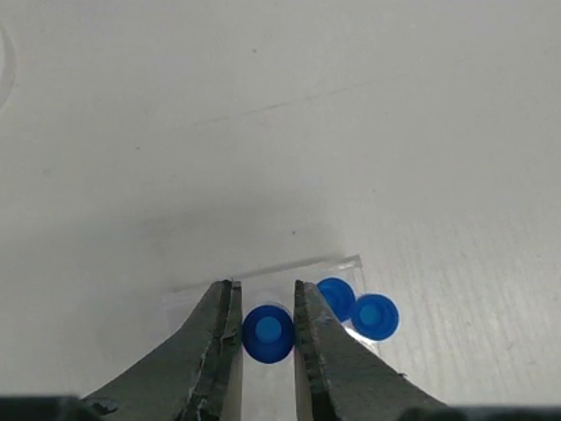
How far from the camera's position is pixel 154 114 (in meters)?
0.264

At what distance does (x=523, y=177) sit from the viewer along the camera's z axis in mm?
256

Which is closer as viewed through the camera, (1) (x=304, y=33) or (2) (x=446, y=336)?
(2) (x=446, y=336)

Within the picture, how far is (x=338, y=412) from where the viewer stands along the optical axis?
0.225ft

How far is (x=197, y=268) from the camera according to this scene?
0.827 ft

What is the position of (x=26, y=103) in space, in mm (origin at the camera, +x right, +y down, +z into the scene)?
(-115, -48, 267)

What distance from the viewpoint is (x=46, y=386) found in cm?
24.5

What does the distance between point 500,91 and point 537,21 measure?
0.126 ft

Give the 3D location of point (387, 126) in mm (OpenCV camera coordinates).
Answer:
(47, -37, 261)

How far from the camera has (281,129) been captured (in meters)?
0.262

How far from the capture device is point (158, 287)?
0.251 metres

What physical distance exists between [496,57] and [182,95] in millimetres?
142

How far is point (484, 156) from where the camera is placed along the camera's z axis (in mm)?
258

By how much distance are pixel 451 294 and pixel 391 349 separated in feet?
0.113

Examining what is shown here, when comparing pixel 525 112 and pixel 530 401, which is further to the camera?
pixel 525 112

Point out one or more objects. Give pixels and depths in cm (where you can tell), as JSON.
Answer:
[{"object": "small blue-capped tube", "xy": [268, 334], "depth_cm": 13.3}, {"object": "clear tube rack", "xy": [291, 269]}]

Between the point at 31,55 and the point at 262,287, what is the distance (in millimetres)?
150

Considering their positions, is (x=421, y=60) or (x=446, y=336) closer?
(x=446, y=336)
